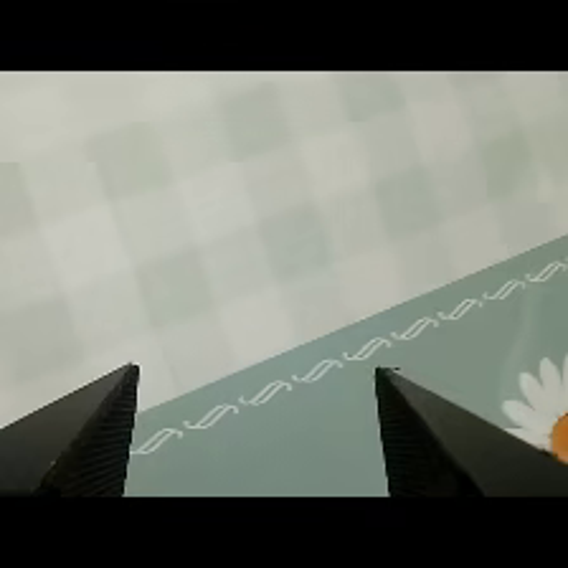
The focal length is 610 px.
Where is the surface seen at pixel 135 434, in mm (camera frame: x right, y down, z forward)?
(-72, 79, 340)

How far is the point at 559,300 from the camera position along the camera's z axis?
409 millimetres

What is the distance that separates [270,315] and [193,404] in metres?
0.068

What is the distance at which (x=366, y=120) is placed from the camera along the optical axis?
0.381 metres

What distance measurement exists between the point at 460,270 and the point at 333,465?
14.8 cm

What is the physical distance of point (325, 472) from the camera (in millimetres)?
366

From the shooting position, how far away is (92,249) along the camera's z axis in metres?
0.339

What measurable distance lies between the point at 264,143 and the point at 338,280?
9.4cm

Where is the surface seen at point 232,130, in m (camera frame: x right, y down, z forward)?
(-0.019, -0.097, 0.361)

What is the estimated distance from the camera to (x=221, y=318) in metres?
0.355

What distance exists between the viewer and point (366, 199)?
14.93 inches

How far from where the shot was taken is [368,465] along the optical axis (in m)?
0.372

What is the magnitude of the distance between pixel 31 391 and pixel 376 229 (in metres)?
0.222

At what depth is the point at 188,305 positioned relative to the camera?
350 millimetres

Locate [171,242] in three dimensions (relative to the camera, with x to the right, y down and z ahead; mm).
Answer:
(-54, -30, 350)

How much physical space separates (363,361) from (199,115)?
6.99 inches

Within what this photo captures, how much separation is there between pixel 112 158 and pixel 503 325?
266mm

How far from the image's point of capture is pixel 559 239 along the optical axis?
41.1 cm
